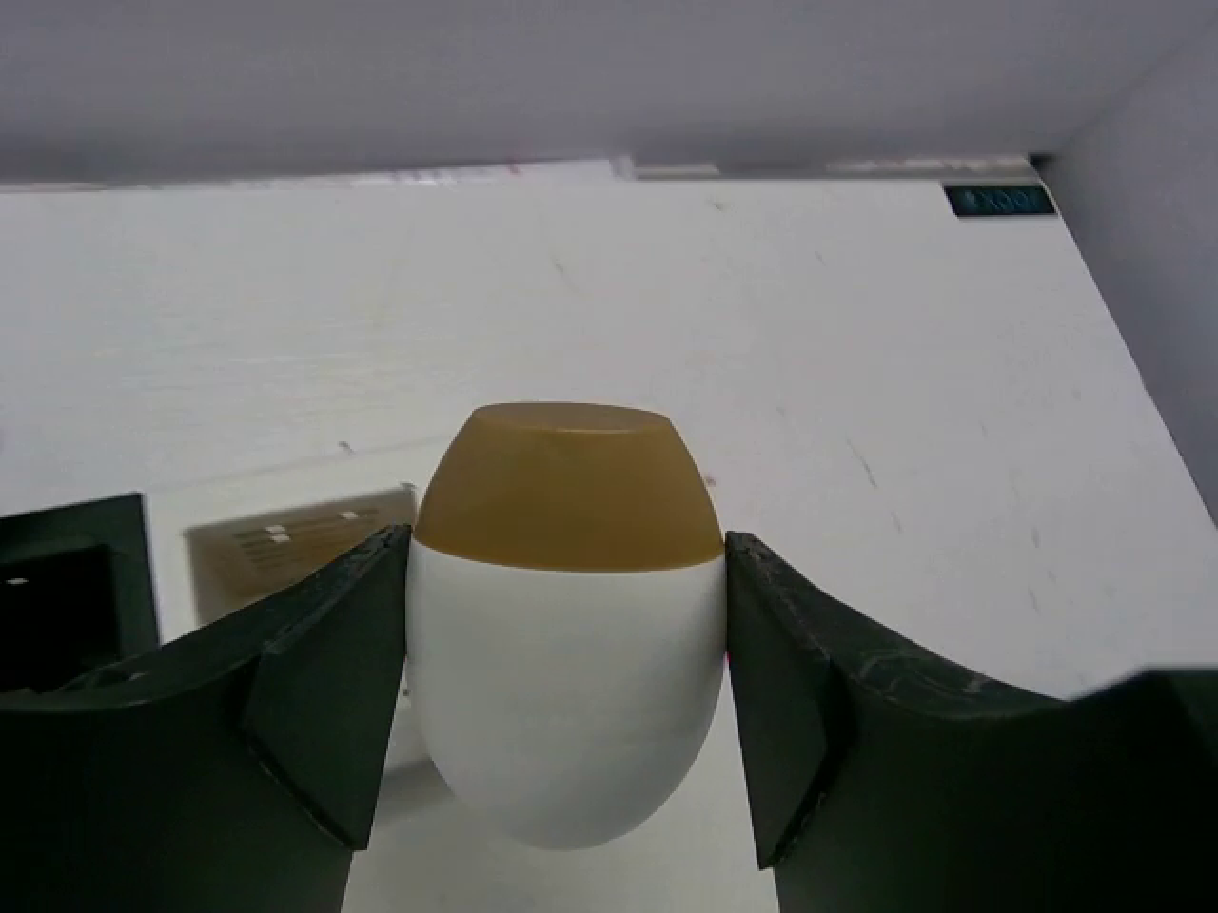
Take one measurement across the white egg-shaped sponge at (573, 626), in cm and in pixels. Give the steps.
Real size ≈ 5.6 cm
Opposite edges: (408, 626), (724, 626)
Size in pixels = 724 - 408 = 316 px
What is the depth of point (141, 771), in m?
0.061
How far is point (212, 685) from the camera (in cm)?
7.3
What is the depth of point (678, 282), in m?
0.490
